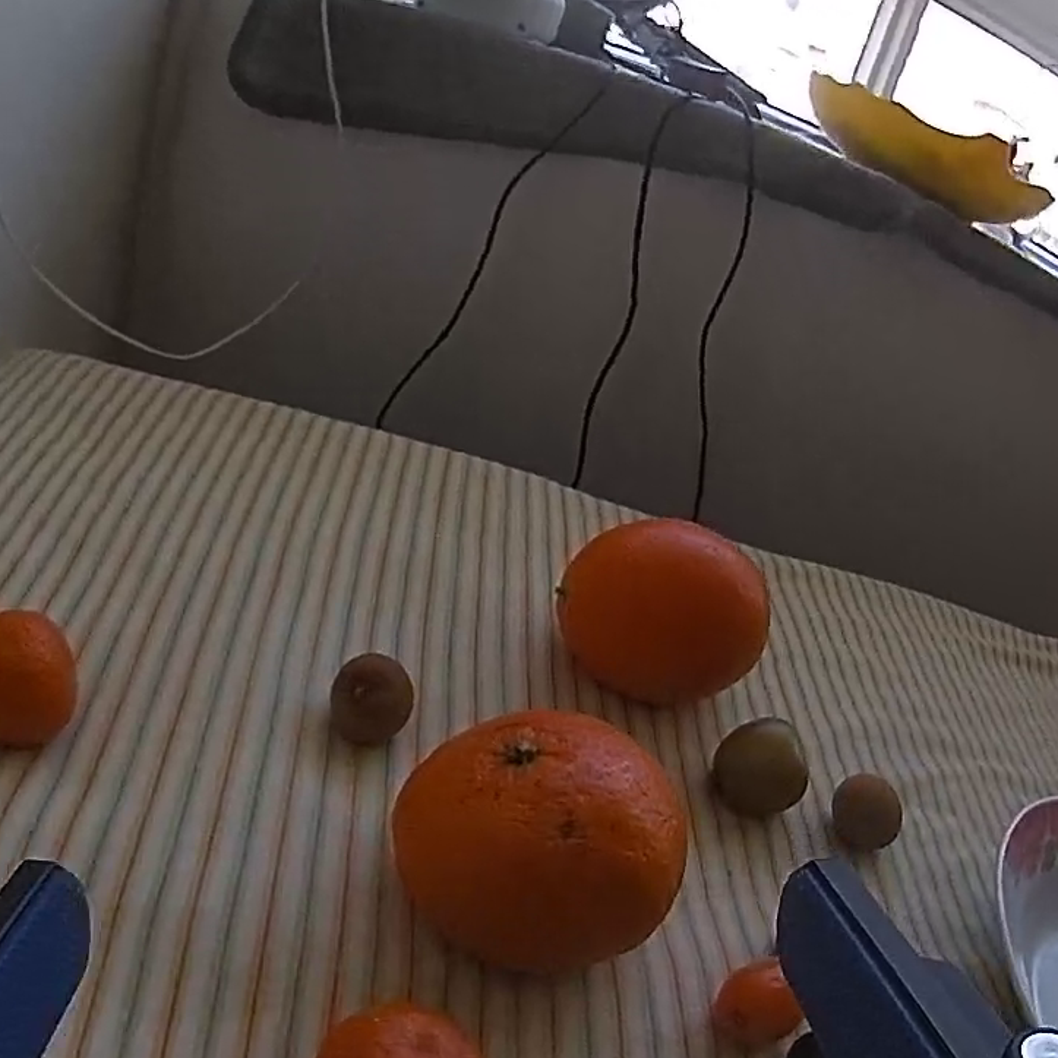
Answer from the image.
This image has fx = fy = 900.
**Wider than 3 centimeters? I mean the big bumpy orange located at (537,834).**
yes

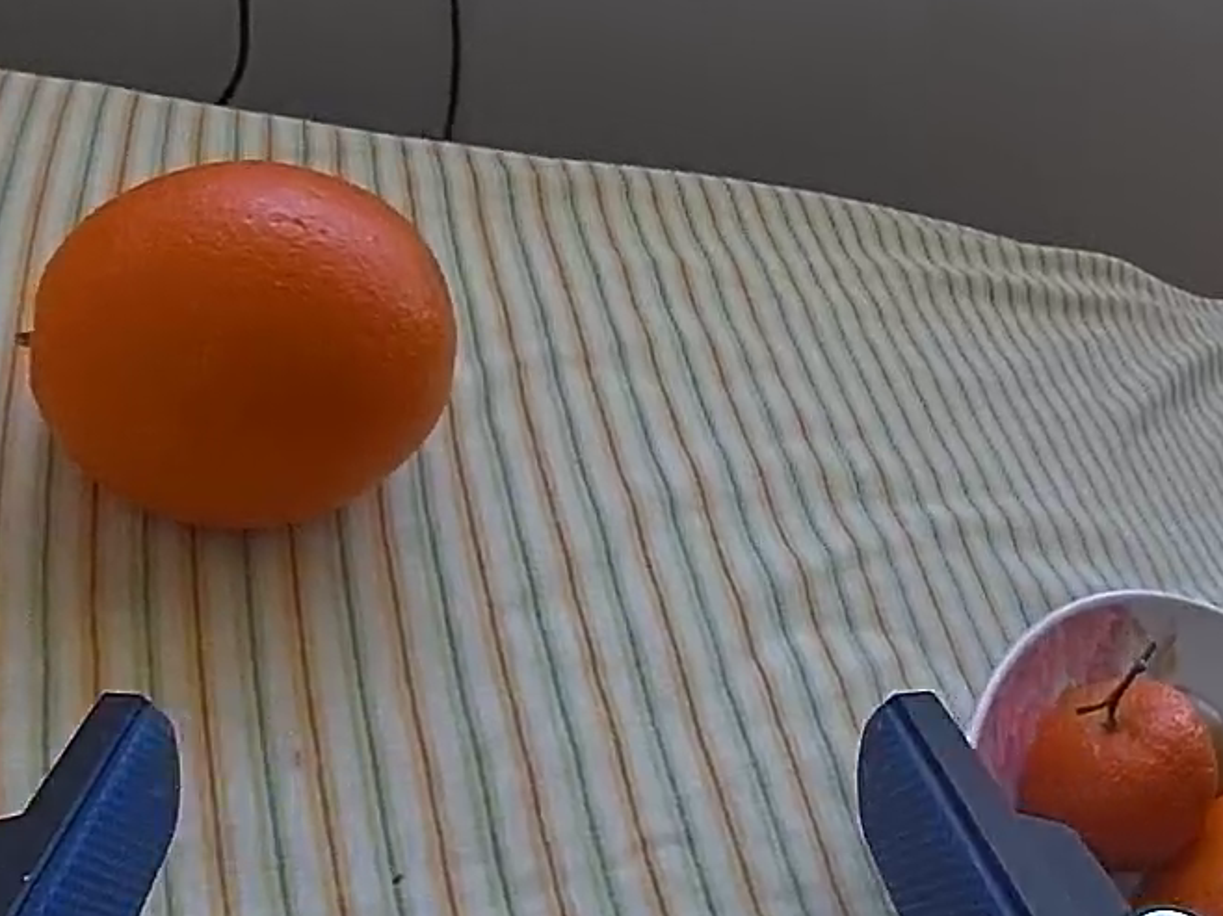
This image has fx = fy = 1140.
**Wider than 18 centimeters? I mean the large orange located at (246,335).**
no

